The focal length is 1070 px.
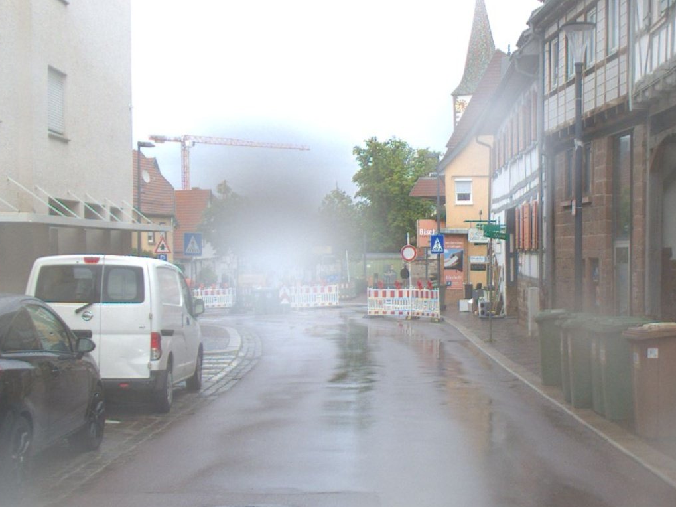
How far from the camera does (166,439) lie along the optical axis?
1092 cm

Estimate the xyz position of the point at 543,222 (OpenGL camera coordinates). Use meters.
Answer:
(5.38, 0.77, -27.76)

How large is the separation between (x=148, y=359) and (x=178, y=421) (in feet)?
2.58

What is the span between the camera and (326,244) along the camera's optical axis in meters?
73.7

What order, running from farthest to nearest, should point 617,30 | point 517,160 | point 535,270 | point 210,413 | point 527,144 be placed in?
1. point 517,160
2. point 527,144
3. point 535,270
4. point 617,30
5. point 210,413

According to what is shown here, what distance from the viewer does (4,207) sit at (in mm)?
20323

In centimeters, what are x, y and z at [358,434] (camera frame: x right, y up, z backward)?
(21, -178, -1098)

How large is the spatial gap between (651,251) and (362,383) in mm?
20656

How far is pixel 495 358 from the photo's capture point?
21339 mm

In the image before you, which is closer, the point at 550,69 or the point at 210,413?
the point at 210,413

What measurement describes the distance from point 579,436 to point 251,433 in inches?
134

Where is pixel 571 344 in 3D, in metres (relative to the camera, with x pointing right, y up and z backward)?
(2.96, -1.10, -13.42)

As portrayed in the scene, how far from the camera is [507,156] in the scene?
120 ft

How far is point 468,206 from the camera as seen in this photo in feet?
168

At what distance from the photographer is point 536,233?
28.1 metres

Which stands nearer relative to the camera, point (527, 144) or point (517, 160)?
point (527, 144)

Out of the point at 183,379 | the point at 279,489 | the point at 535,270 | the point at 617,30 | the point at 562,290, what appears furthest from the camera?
the point at 535,270

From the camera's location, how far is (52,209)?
20.6 m

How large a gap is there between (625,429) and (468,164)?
4051cm

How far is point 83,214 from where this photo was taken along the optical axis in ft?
81.1

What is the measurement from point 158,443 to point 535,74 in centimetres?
1998

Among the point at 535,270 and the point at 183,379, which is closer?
the point at 183,379

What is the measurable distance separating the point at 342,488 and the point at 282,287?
36.5 meters
